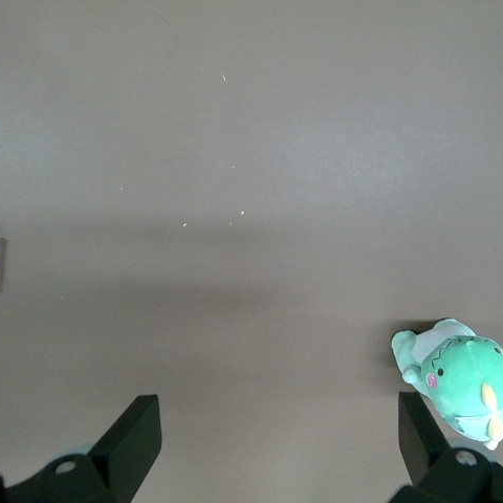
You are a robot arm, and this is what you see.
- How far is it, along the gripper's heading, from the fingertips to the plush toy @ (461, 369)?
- 0.253 m
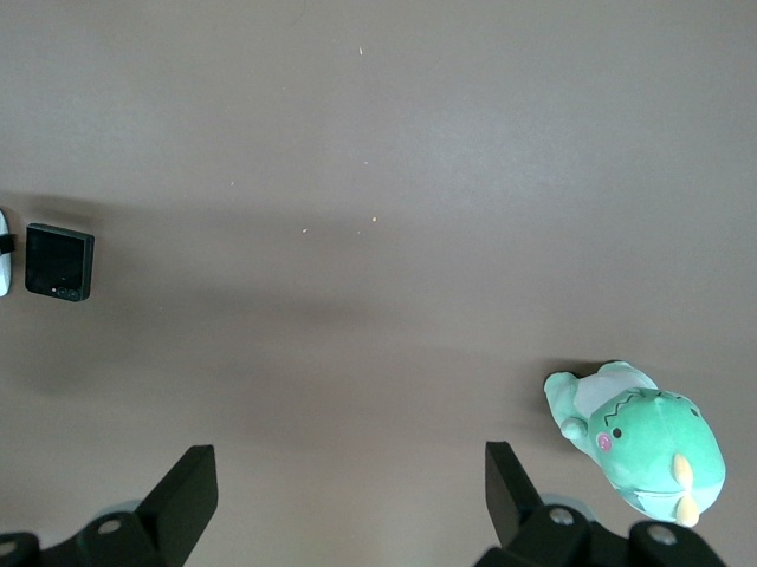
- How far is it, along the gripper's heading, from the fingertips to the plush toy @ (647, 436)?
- 0.206 m
